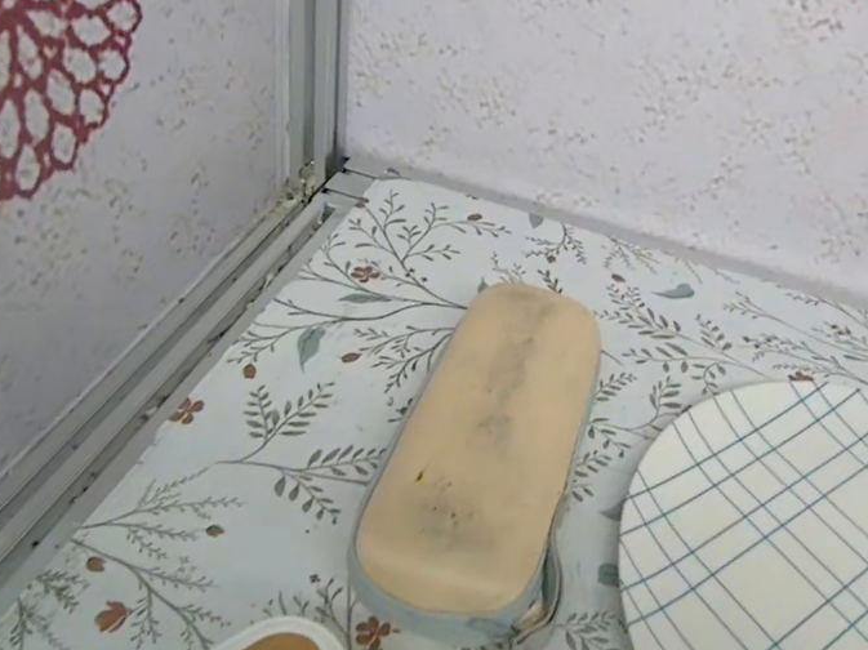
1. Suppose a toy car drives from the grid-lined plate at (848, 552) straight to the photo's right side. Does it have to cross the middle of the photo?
No
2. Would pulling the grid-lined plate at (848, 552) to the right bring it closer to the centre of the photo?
No
